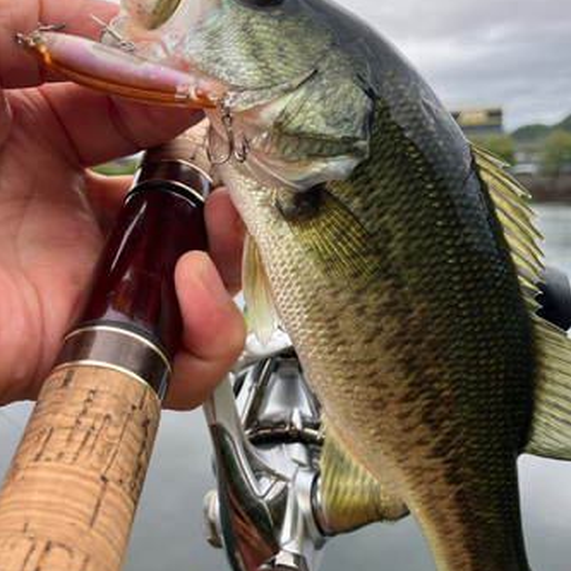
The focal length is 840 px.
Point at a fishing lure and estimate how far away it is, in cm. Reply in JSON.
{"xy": [119, 71], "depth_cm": 20.8}
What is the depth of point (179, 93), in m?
0.215
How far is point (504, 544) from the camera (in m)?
0.272
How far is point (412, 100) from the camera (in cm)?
24.5
